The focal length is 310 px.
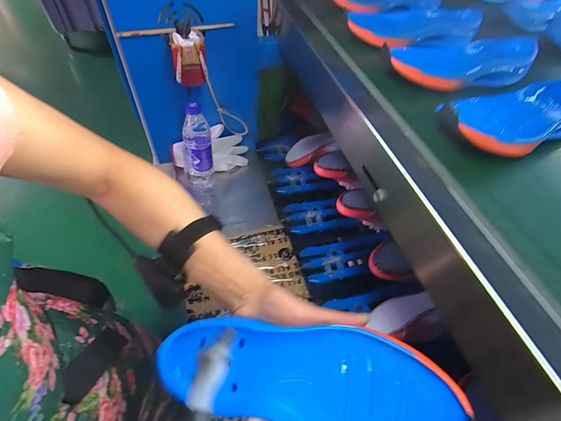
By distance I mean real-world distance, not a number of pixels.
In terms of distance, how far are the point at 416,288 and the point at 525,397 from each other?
22.1 cm

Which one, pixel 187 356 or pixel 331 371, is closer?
pixel 331 371

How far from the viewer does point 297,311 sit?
0.30 m

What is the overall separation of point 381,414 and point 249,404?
0.11m

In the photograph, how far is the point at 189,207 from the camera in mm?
357

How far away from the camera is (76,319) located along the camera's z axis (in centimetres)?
36.6

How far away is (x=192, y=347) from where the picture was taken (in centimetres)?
29.3

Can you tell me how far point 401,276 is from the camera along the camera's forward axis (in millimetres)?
617

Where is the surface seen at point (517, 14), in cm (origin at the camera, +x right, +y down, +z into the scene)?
(46.4, -38.4, 60.8)

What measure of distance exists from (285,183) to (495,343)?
0.57 meters

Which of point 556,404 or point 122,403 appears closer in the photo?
point 122,403

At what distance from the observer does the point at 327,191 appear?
878 millimetres

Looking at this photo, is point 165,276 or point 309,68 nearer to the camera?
point 165,276

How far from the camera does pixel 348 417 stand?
24.3 cm

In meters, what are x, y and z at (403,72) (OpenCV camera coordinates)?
(0.172, -0.192, 0.432)

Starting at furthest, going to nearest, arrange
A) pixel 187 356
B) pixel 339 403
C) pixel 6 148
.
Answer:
pixel 187 356 → pixel 339 403 → pixel 6 148

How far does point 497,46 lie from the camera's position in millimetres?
483

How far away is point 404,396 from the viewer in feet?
0.77

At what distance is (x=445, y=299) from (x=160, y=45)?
81.2 cm

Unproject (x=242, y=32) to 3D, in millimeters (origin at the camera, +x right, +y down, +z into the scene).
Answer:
(-86, -399, 699)

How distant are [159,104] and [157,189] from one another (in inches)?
21.03

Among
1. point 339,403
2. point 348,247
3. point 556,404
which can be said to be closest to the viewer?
point 339,403

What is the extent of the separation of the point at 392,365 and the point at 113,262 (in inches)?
55.95
